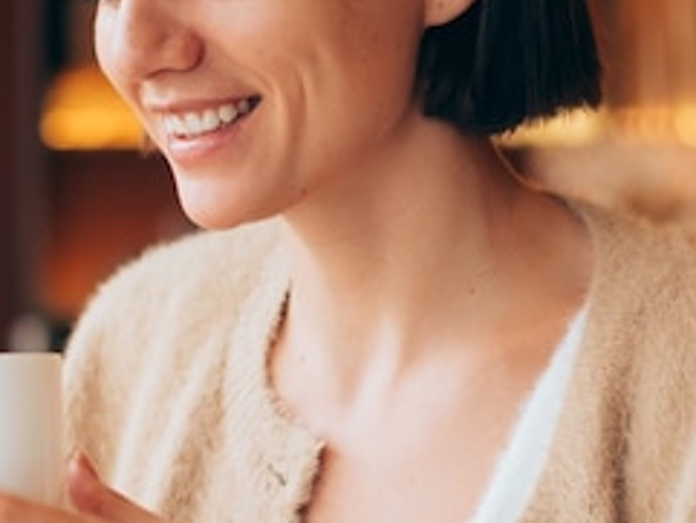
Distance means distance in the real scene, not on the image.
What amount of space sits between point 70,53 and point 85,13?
9 cm

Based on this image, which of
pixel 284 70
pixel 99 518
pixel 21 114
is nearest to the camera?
pixel 99 518

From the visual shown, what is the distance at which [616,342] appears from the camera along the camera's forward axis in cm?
129

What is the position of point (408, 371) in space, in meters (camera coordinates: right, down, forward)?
(0.04, 0.07, 1.38)

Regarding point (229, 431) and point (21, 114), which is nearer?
point (229, 431)

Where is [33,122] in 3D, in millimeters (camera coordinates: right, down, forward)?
(-620, -273, 4339)

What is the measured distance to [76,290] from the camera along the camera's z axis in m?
4.75

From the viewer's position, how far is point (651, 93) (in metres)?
5.05

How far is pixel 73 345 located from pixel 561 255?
15.3 inches

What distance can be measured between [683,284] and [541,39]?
0.60 ft

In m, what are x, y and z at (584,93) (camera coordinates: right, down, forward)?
(0.15, -0.11, 1.43)

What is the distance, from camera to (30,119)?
434cm

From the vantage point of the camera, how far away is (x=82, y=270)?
4760 millimetres

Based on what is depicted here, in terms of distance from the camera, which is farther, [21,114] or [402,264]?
[21,114]

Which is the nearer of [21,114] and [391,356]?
[391,356]

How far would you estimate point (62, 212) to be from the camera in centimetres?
472

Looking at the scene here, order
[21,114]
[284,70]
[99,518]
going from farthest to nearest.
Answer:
1. [21,114]
2. [284,70]
3. [99,518]

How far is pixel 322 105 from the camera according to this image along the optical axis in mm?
1252

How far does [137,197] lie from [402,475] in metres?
3.47

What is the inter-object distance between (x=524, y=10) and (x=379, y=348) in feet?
0.75

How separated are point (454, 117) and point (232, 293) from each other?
0.78 ft

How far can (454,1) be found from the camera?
1.34 m

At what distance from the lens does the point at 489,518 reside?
4.22ft
